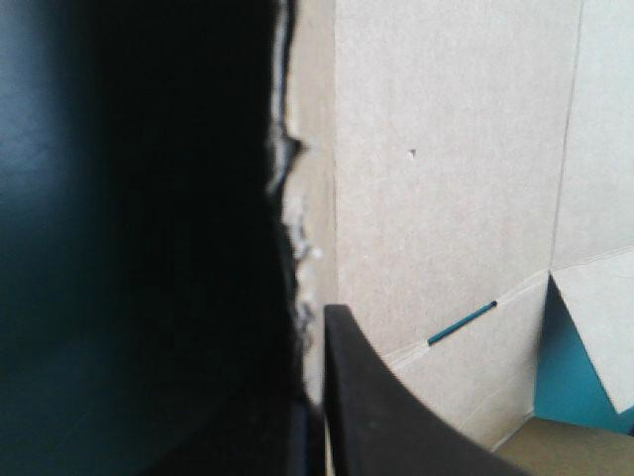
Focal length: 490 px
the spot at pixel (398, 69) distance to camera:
175 mm
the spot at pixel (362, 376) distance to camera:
84 mm
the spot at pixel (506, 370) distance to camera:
288 mm
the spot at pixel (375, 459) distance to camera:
60 mm
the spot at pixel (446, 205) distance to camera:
213 mm
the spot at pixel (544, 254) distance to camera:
287 mm
